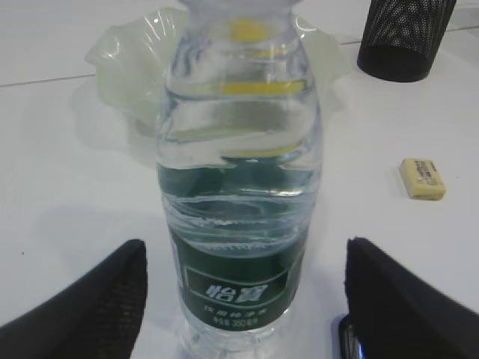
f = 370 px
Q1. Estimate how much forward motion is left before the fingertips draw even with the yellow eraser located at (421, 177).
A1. approx. 14 cm

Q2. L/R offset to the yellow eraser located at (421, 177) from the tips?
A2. right by 13 cm

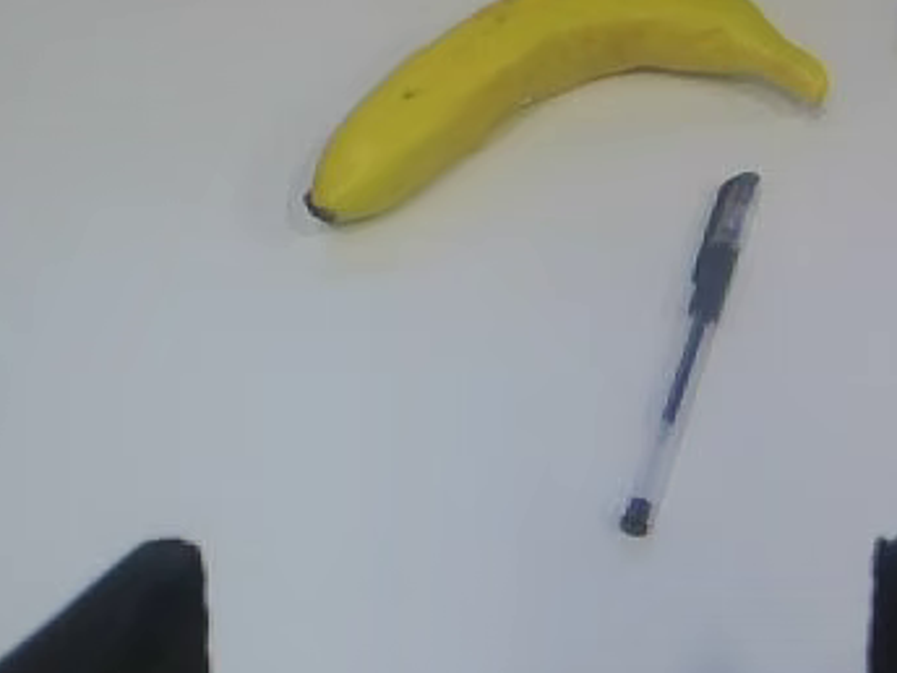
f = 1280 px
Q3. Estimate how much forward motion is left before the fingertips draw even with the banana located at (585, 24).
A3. approx. 38 cm

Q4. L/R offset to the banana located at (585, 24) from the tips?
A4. right by 2 cm

